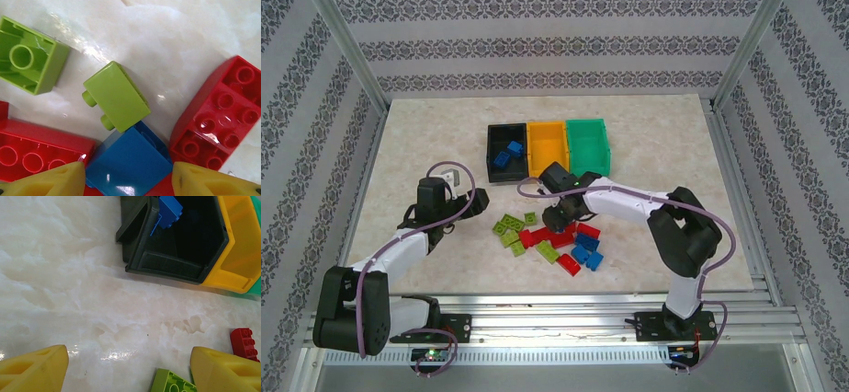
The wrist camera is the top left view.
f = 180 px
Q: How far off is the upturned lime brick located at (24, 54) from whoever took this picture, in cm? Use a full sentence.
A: The upturned lime brick located at (24, 54) is at a depth of 10.1 centimeters.
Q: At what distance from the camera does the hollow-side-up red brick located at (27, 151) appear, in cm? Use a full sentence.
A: In camera coordinates, the hollow-side-up red brick located at (27, 151) has a depth of 11.3 centimeters.
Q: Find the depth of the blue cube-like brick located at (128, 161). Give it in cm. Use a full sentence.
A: In this image, the depth of the blue cube-like brick located at (128, 161) is roughly 9.8 centimeters.
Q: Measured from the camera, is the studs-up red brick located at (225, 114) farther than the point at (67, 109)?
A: no
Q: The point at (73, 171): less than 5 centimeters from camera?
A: no
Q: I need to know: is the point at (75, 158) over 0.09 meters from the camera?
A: yes
